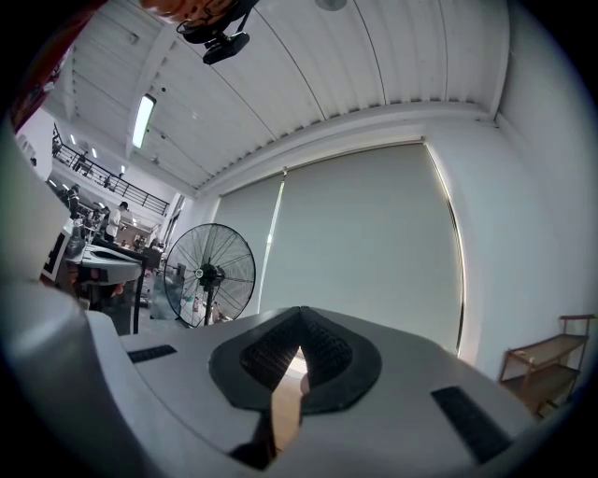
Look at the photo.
In this image, the depth of pixel (283, 192) is roughly 1.8 metres.
The real-world distance between pixel (226, 121) and pixel (283, 192) is approximately 1.3 metres.
Relative to the camera, pixel (294, 243) sits at a depth of 1.4 metres.
The distance from pixel (296, 258) to pixel (313, 147) is 1.3 metres.
The distance from the camera to pixel (207, 134) is 1.7 metres.
The distance between the camera and pixel (226, 121) comes out to 1.5 metres.
